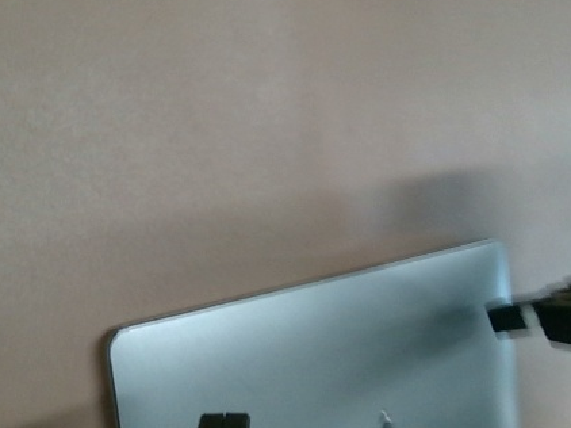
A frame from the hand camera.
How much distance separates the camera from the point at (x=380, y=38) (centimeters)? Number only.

33.8

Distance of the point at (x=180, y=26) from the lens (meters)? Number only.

0.251

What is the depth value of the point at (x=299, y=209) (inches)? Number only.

11.4

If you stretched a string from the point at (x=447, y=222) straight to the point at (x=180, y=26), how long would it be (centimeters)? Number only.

22.4

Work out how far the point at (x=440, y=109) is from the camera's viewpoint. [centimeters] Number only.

37.3

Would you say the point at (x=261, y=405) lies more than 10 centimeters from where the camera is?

yep

